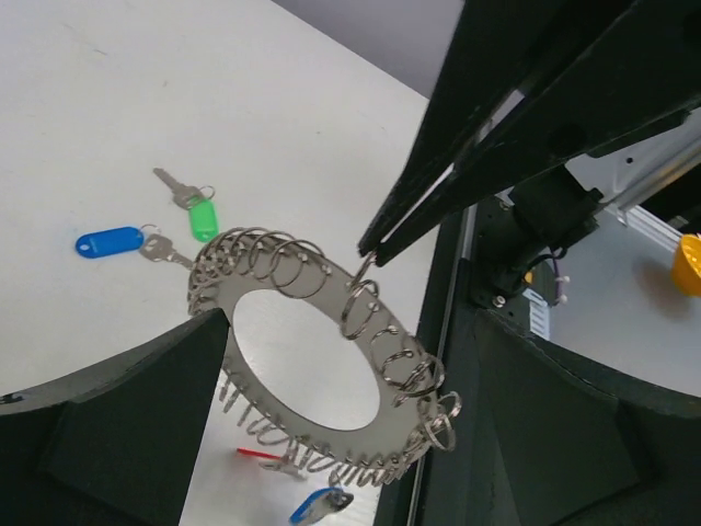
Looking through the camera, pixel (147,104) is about 43 cm away.
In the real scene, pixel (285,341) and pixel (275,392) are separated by 4 cm, point to point.
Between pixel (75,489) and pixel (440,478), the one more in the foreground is pixel (75,489).
